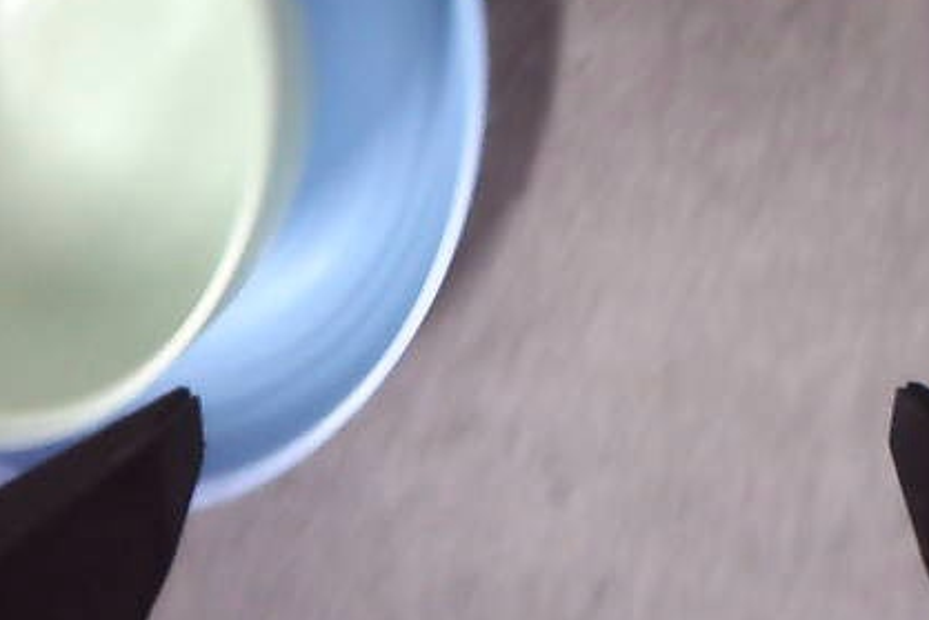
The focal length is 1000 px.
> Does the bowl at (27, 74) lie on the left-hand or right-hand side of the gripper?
left
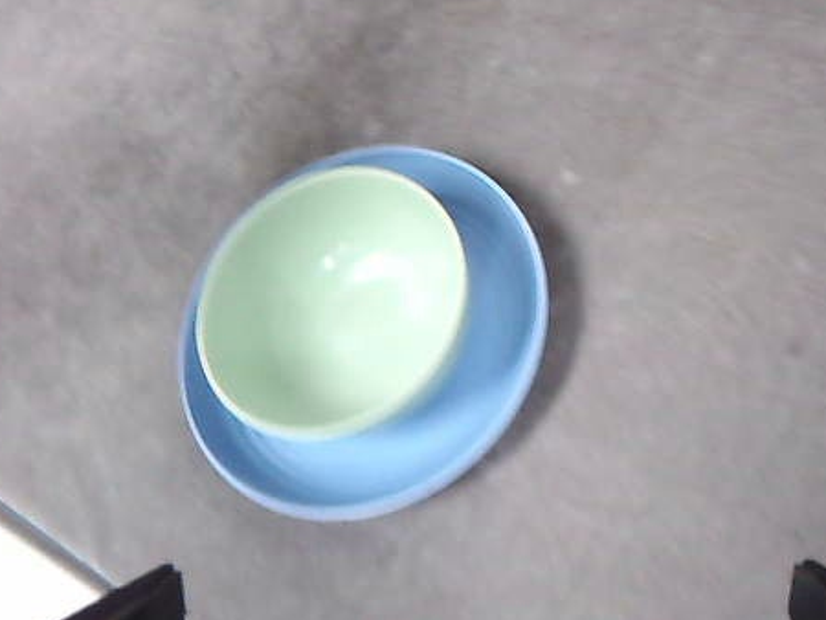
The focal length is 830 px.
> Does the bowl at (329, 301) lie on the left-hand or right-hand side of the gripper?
left
